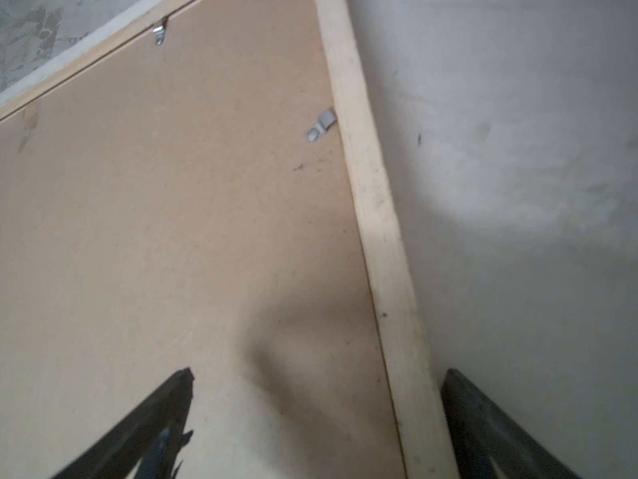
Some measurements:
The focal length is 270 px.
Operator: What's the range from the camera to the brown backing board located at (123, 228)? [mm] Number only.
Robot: 156
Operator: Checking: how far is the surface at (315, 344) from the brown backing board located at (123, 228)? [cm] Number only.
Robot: 13.0
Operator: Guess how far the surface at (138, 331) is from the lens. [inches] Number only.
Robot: 5.5
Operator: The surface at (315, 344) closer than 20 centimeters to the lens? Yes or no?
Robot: yes
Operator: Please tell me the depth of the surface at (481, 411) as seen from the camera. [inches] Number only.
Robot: 3.0
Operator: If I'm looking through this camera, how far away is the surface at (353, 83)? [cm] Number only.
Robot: 11.3
